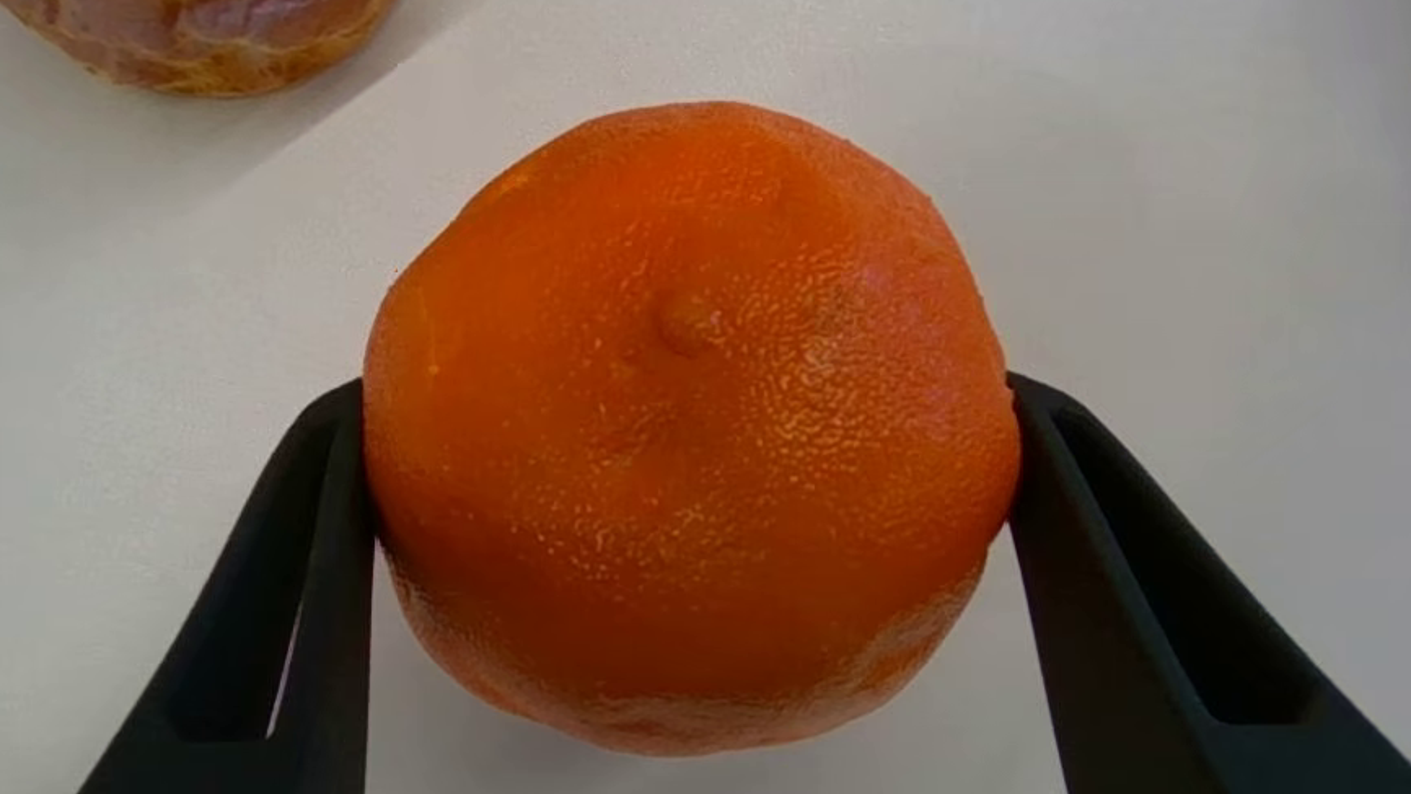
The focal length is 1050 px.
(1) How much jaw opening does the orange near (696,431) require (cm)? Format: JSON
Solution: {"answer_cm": 6.3}
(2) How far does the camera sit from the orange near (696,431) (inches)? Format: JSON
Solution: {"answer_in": 3.5}
